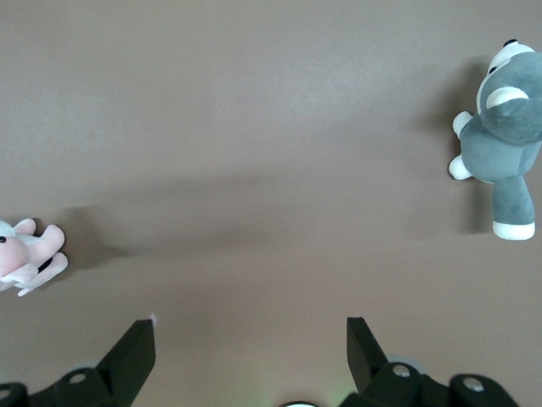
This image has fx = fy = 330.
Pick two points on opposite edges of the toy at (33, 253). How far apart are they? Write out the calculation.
Real span: about 12.4 cm
Opposite edges: (33, 220), (33, 289)
Span in the image = 289 - 220 = 69 px
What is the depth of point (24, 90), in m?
0.555
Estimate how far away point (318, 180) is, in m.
0.574
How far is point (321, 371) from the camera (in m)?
0.661
